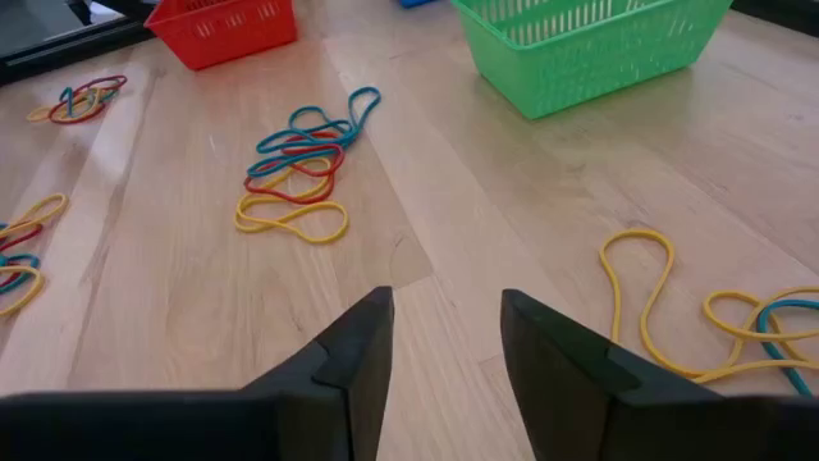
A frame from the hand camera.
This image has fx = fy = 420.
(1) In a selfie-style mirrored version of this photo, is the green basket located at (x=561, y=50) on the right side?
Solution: no
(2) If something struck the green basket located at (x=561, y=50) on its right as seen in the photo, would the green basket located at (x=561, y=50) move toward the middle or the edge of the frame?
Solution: the middle
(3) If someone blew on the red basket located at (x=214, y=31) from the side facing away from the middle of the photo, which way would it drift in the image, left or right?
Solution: right
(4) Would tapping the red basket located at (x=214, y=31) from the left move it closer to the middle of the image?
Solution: yes
